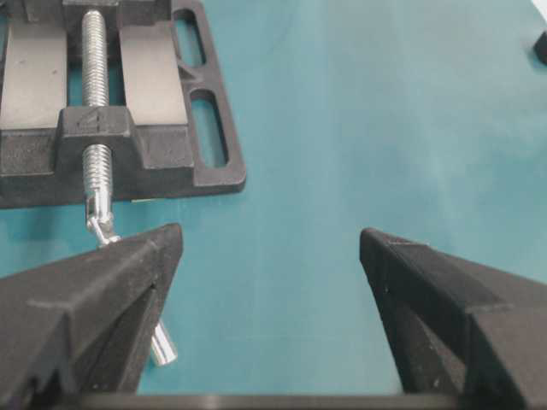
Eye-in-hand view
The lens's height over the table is 254mm.
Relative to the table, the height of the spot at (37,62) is 30mm.
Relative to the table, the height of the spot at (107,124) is 53mm.
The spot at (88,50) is 45mm above the table.
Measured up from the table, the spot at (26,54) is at 30mm.
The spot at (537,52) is 0mm above the table.
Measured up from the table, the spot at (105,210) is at 45mm.
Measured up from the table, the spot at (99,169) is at 46mm.
